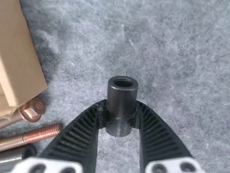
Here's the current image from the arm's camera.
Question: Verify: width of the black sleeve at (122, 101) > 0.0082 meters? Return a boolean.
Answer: true

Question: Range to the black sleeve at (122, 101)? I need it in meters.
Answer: I'd estimate 0.106 meters.

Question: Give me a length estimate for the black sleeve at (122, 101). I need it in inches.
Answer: I'd put the black sleeve at (122, 101) at 1.5 inches.

